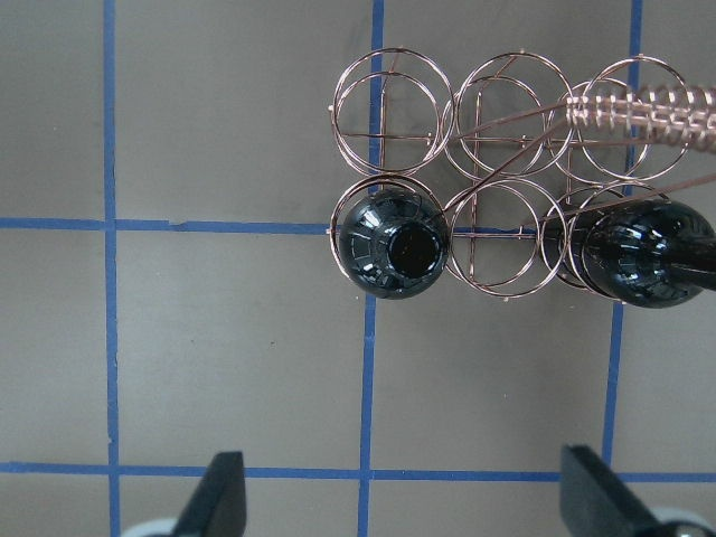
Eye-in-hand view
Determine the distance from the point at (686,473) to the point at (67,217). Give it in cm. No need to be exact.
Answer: 65 cm
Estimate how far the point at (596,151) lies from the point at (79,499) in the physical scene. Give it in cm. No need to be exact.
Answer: 60 cm
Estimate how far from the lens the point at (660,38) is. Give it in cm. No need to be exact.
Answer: 47 cm
